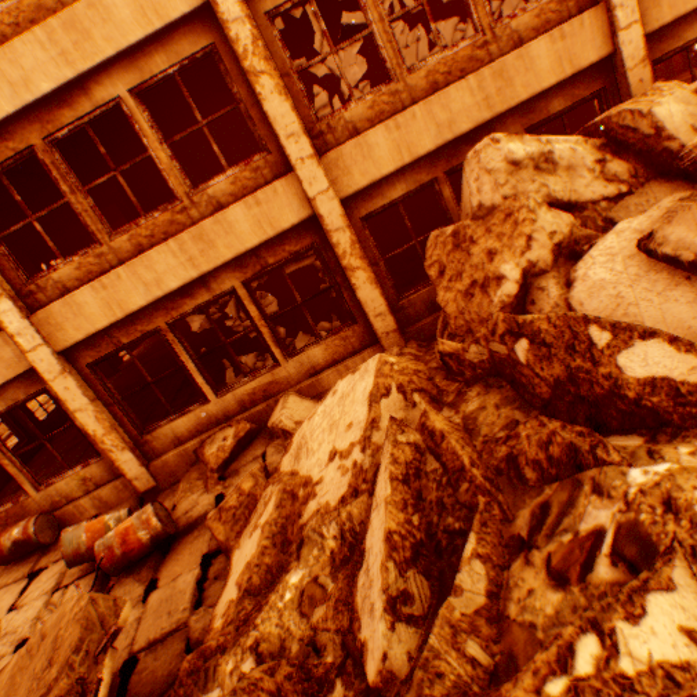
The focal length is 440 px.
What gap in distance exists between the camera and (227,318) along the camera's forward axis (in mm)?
14674

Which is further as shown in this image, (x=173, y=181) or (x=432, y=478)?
(x=173, y=181)

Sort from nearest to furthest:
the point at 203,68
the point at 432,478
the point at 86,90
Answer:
the point at 432,478, the point at 86,90, the point at 203,68

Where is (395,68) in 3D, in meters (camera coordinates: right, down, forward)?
(0.66, -4.05, 6.38)

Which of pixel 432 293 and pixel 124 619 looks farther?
pixel 432 293

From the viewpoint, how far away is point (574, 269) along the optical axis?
4.69m

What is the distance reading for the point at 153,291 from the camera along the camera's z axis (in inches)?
264

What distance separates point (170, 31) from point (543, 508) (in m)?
7.05

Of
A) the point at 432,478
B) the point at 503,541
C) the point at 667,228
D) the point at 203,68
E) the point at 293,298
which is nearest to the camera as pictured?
the point at 503,541

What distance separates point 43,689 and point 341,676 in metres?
2.12

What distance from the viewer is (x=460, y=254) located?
18.7 feet

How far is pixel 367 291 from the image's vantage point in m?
7.16

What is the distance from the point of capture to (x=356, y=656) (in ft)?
10.2

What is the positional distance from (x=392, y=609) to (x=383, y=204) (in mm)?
5677

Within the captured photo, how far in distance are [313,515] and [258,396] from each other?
3.88 m

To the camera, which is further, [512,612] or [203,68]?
[203,68]

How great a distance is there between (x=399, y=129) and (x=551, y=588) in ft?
20.0

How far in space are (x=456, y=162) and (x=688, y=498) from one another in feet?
19.1

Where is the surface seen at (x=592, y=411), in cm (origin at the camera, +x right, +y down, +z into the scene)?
(179, 47, 334)

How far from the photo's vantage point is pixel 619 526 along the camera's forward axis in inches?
100

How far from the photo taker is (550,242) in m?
4.98

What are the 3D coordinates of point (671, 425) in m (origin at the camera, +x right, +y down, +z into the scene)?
(2.11, 0.51, 3.00)

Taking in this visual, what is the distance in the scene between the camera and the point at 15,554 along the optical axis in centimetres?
720
